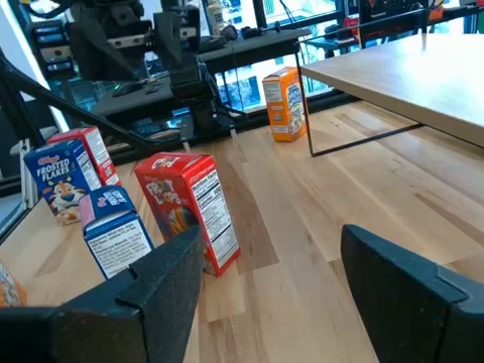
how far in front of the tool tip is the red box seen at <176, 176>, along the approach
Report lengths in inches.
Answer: 7.0 in
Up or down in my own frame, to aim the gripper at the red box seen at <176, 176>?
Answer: down
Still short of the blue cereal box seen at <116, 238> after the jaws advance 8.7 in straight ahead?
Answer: nope
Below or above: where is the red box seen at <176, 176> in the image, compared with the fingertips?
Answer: above
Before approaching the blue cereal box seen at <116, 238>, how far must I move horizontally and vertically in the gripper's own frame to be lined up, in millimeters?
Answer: 104 mm left, 65 mm down
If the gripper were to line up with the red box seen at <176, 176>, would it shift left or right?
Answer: left
